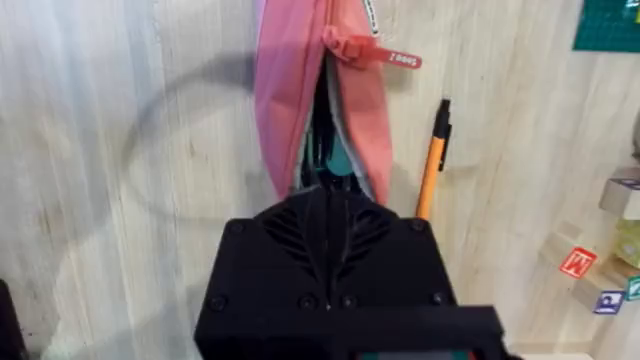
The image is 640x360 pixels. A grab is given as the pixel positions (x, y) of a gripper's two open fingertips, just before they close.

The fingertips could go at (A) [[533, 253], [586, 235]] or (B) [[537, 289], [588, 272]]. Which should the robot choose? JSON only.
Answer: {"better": "A", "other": "misses"}

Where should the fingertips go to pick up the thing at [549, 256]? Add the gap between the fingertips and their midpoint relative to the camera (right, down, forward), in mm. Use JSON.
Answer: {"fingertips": [[548, 268], [574, 230]], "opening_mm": 47, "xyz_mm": [241, 77, 372]}

